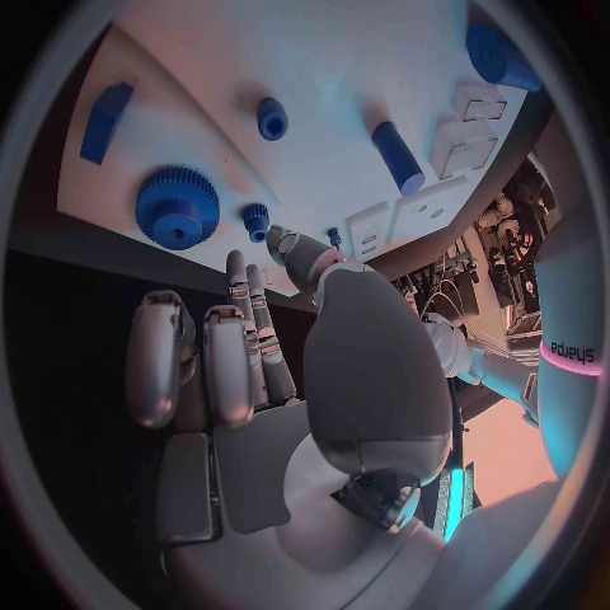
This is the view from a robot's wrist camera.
Camera distance of the point at (228, 168)?
Answer:
The camera is 9.4cm from the point at (228, 168).
Going by depth from the camera, is the point at (256, 247) the nearer one relative to the point at (178, 136)? True or false?
Answer:
false
If you stretched a string from the point at (178, 136) straight to the blue gear seen at (177, 207), how long would it be?
Answer:
Best guess: 3.5cm.
Please estimate how far the point at (214, 145) lies from the point at (261, 163).
Answer:
Approximately 3.0cm.
Guess how far the blue gear seen at (177, 207) is from the lens.
Answer:
Roughly 8.4cm from the viewpoint.
